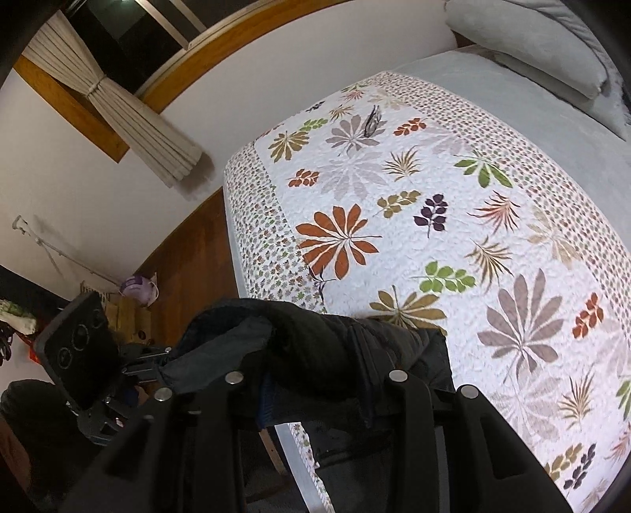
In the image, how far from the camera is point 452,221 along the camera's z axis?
398 mm

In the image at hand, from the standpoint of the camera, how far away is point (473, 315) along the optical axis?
1.065 ft

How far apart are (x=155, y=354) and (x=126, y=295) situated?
1817mm

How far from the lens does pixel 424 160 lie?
47.0cm

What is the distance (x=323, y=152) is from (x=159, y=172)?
951 mm

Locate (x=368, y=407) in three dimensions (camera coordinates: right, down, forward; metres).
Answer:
(0.017, 0.044, 0.068)

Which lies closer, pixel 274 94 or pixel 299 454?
pixel 299 454

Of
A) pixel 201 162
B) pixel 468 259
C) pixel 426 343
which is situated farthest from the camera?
pixel 201 162

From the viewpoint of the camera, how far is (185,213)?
1.466 metres

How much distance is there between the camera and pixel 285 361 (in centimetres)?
9.5

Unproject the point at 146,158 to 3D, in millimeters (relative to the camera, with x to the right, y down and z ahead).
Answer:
(-854, -561, 911)

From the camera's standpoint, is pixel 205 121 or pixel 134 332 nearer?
pixel 205 121

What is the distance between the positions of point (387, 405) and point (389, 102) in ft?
2.583

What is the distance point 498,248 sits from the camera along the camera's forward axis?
34.5 centimetres

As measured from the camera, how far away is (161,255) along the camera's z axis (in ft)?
5.354

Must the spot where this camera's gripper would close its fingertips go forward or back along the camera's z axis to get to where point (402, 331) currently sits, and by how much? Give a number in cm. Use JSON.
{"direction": "forward", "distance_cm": 18.4}

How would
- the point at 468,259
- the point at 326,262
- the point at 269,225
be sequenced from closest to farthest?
the point at 468,259
the point at 326,262
the point at 269,225

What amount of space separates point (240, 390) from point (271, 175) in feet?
2.120

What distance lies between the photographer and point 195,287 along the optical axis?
1398 millimetres

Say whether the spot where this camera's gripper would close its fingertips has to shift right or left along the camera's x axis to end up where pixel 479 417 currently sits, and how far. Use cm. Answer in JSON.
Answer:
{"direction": "right", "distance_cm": 4.9}

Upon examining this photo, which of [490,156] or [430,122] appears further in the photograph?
[430,122]

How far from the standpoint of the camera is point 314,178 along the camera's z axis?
0.562m

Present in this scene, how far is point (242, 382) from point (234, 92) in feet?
4.480

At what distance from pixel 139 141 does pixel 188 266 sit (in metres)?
0.915

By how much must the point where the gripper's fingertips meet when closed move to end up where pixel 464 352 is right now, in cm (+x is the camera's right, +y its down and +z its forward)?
(23.1, 9.3, 17.8)

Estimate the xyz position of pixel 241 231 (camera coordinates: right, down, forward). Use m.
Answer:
(-0.190, -0.099, 0.606)

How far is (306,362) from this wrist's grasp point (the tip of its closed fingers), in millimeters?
35
